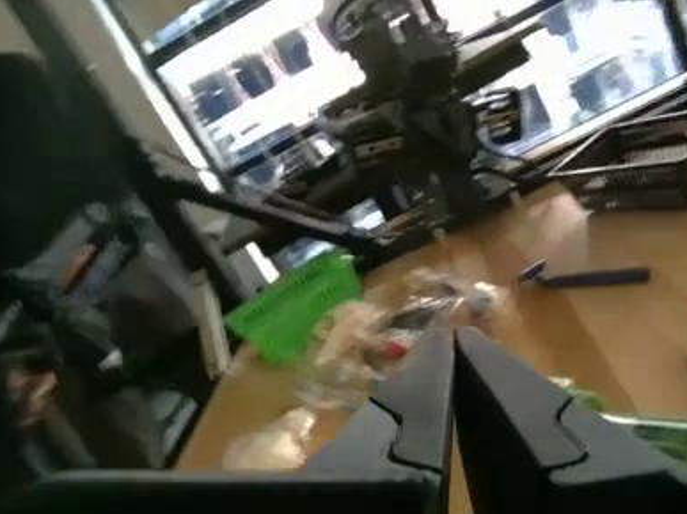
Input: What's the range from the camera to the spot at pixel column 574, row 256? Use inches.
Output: ~20.3 inches
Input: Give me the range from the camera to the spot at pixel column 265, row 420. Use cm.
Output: ~55.4 centimeters
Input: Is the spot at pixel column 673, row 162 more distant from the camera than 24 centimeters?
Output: Yes
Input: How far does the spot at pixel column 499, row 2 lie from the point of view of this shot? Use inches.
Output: ~130.6 inches
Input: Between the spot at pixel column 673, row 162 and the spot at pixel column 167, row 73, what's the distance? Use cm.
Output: ~381.6 centimeters
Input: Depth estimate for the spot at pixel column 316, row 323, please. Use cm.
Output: ~66.4 centimeters
